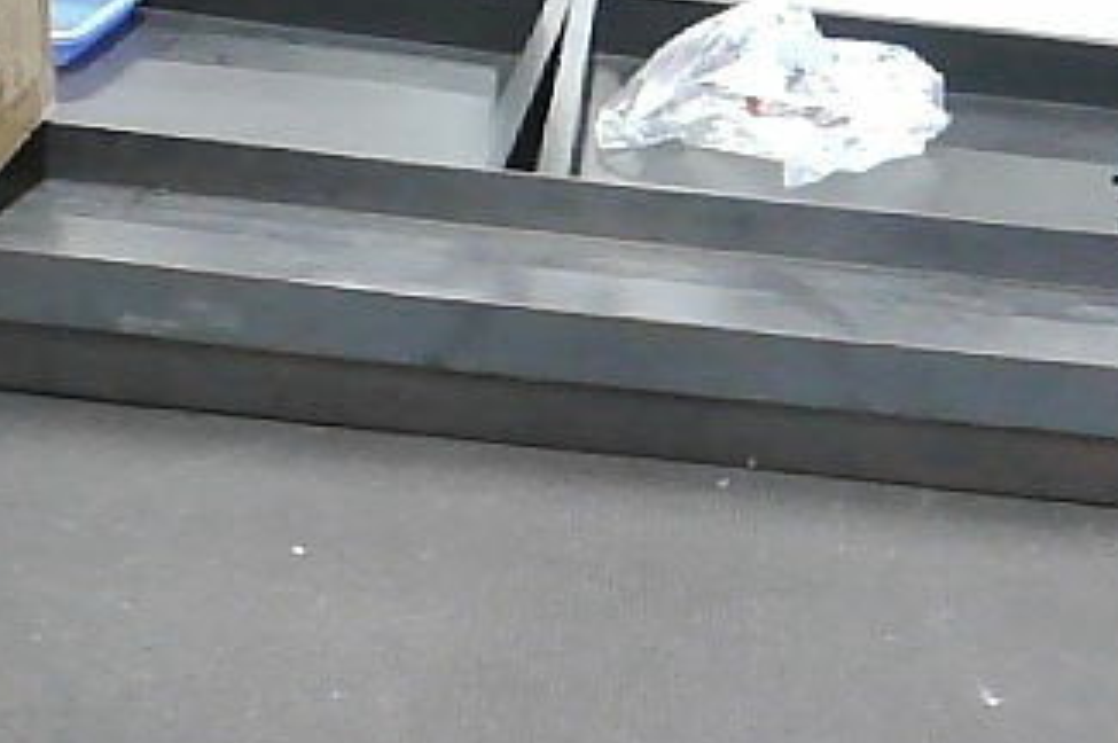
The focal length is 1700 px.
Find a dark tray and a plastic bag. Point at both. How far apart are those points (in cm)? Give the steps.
Dark tray: at (256, 49), depth ~ 169.2 cm
Plastic bag: at (751, 84), depth ~ 146.9 cm
Difference in the image plane ~ 48.1 cm
Depth difference = 169.2 - 146.9 = 22.3 cm
Distance = sqrt(difference in the image plane**2 + depth difference**2) = sqrt(48.1**2 + 22.3**2) = 53.0 cm
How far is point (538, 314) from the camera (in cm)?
81.1
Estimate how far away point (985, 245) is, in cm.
106.7
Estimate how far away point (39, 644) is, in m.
0.68
